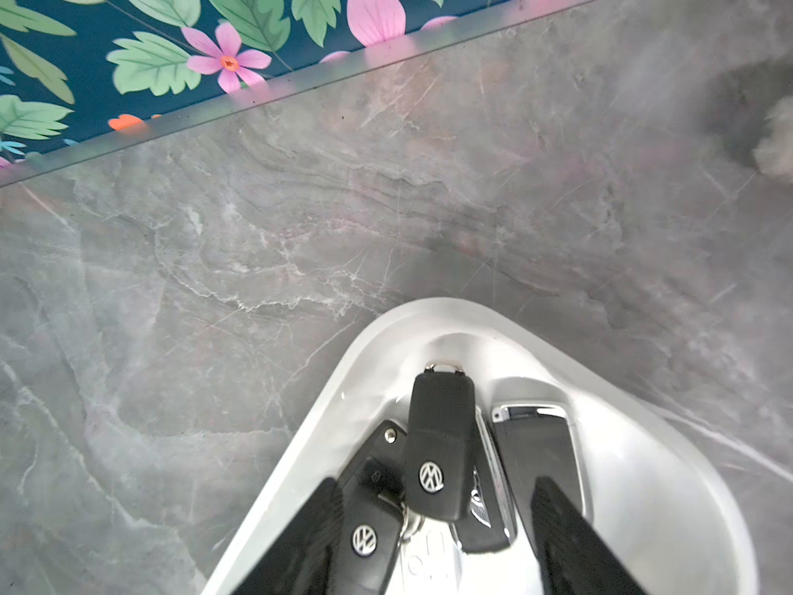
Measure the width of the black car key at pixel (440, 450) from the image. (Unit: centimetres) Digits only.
3.3
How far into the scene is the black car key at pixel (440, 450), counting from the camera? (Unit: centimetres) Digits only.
16.6
